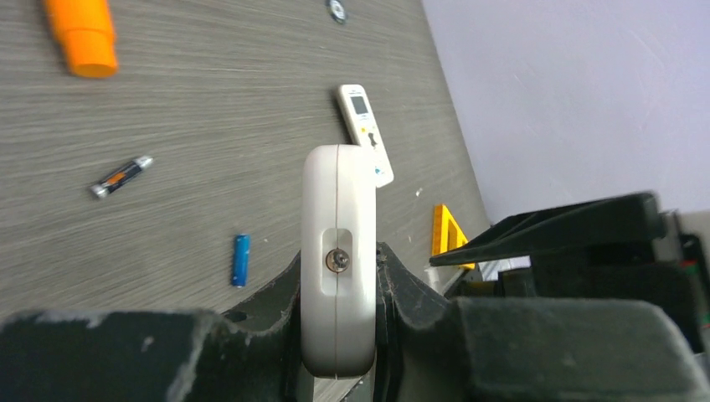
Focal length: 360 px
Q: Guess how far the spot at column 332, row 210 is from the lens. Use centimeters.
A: 8.1
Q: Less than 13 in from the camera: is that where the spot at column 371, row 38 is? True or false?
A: False.
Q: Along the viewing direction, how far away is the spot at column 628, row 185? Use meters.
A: 0.683
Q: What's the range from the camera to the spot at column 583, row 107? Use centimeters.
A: 69.4
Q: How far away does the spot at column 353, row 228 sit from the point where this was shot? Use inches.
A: 3.2
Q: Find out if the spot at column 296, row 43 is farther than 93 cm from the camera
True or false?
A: False.
